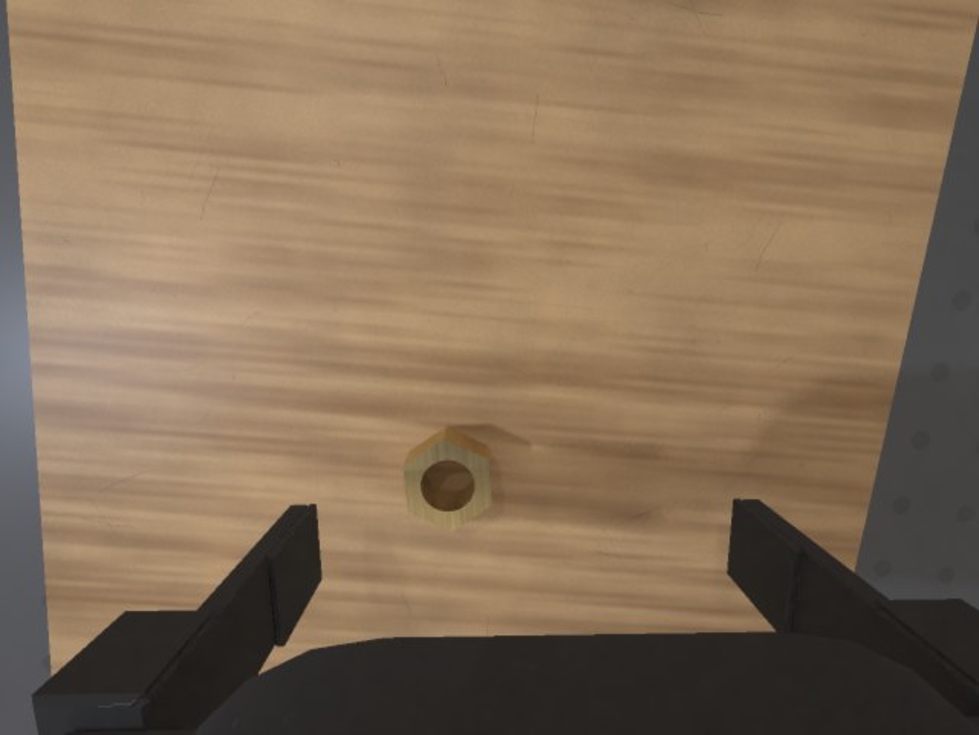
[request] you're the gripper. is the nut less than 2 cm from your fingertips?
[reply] no
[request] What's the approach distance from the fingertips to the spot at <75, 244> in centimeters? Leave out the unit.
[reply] 3.2
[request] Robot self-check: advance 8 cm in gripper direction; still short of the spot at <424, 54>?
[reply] no
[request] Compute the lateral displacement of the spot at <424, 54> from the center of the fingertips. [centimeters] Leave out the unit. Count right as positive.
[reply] -2.8
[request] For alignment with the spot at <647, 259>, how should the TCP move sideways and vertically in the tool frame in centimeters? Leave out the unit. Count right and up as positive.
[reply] 4.0, 7.3
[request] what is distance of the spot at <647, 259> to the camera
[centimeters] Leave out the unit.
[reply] 14.4
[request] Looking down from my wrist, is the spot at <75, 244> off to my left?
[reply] yes
